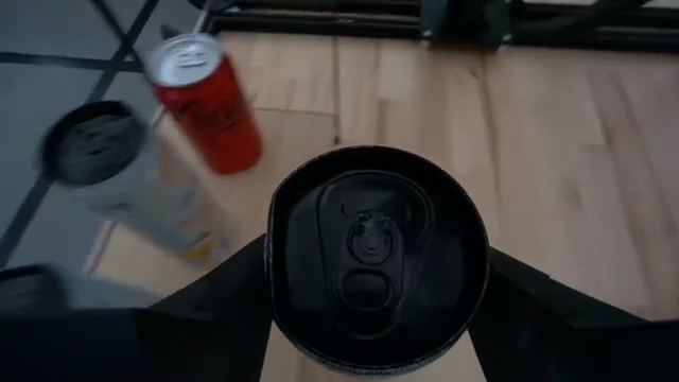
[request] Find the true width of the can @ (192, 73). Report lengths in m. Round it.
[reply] Approximately 0.06 metres
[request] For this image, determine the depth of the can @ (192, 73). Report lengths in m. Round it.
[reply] Approximately 0.25 metres
